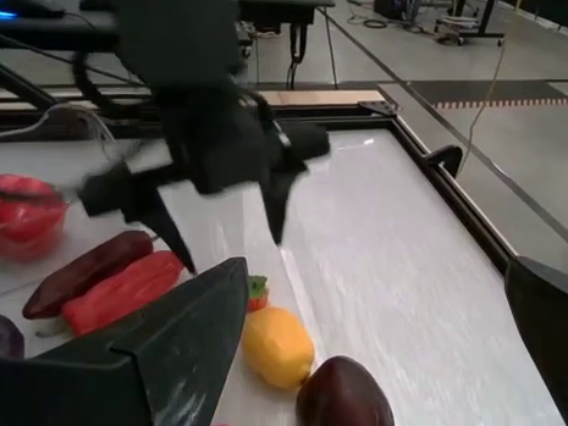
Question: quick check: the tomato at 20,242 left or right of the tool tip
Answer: left

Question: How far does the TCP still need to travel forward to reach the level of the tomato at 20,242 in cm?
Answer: 25 centimetres

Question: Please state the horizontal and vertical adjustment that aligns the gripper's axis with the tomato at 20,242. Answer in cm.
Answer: 33 centimetres left / 11 centimetres down

